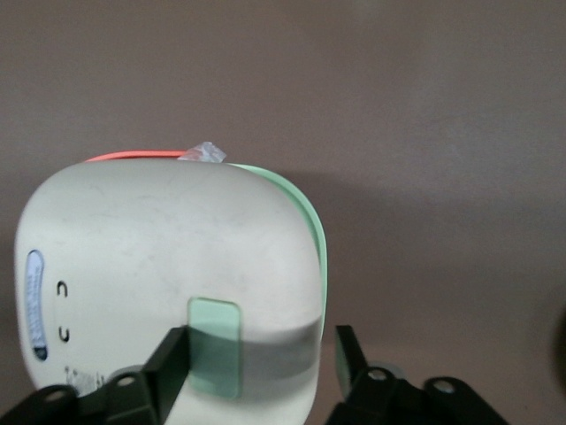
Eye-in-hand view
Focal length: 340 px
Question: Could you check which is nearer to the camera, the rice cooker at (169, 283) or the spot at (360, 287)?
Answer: rice cooker at (169, 283)

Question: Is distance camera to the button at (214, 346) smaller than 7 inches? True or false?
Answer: true

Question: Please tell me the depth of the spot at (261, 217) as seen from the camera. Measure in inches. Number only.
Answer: 5.5

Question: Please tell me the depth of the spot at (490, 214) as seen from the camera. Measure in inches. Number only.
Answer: 14.6

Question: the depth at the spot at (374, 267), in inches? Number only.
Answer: 14.9

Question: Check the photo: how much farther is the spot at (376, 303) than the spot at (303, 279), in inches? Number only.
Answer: 9.6

